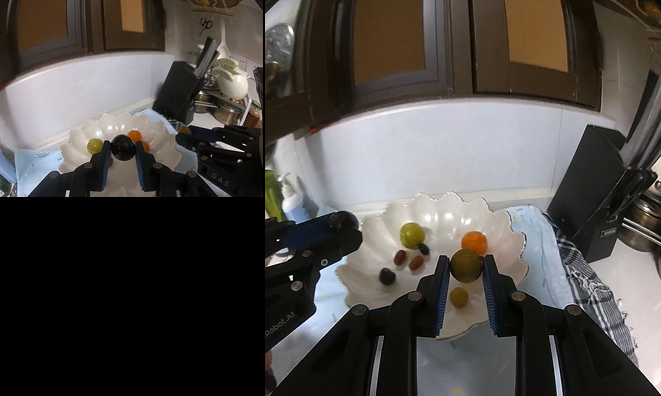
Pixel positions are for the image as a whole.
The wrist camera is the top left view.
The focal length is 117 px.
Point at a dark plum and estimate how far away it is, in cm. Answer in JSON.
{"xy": [123, 147], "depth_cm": 11.1}
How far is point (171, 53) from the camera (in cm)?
50.7
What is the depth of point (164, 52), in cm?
50.4
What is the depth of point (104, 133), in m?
0.359
